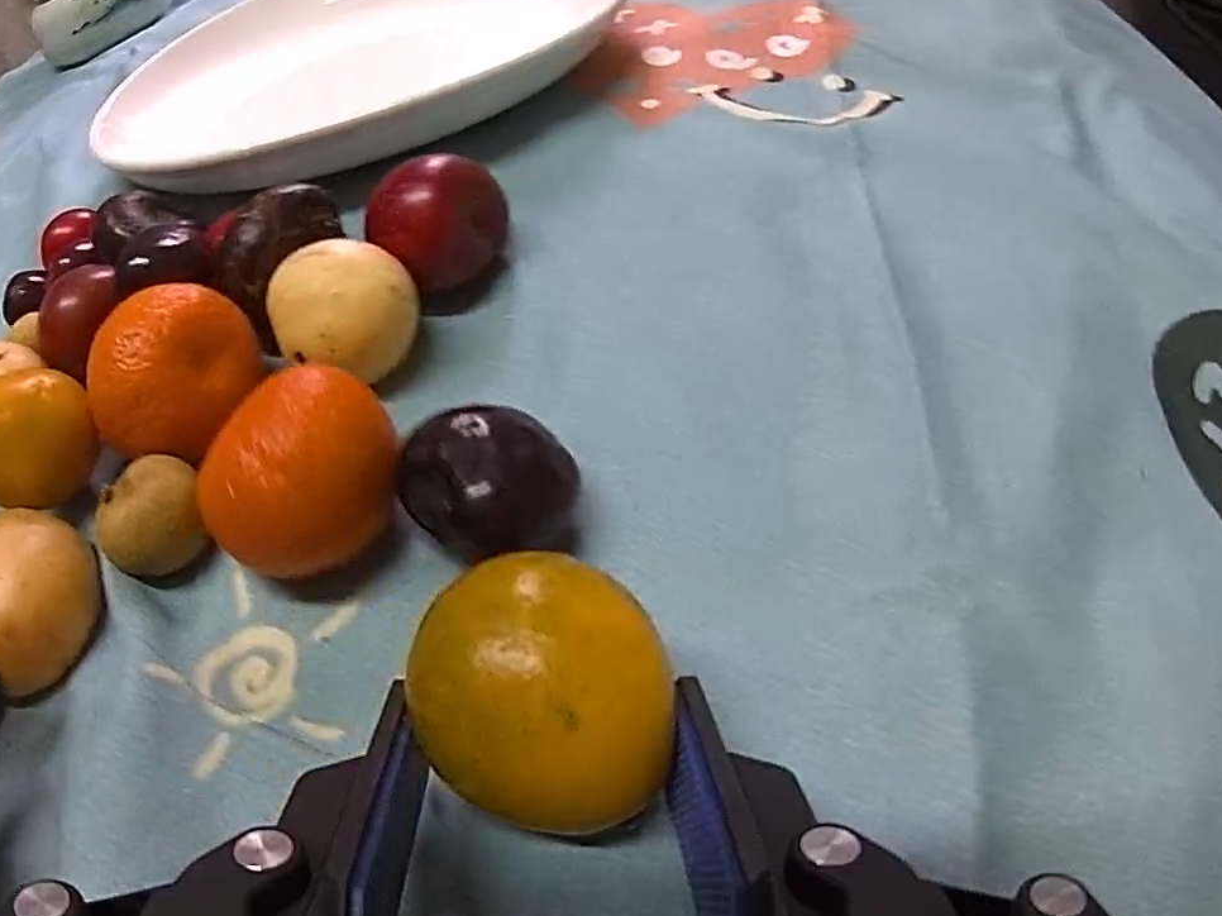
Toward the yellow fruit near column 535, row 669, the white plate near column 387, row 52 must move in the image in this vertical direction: down.
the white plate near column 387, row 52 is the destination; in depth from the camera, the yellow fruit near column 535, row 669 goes farther
